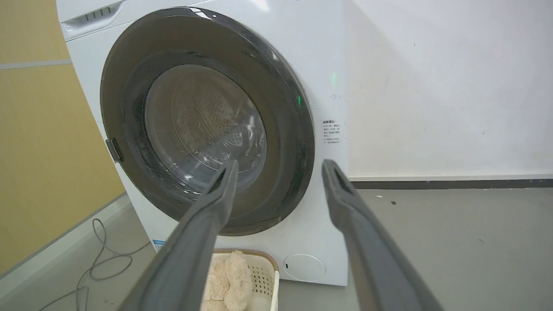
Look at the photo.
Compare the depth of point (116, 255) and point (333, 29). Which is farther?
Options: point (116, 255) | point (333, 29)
point (116, 255)

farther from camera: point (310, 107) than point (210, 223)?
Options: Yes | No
Yes

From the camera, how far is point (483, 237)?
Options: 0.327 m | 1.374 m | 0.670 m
0.670 m

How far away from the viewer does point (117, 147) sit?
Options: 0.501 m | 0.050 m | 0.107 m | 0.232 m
0.501 m

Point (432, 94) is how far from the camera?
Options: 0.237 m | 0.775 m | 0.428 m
0.775 m

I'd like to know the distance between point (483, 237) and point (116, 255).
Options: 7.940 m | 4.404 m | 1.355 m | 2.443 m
1.355 m

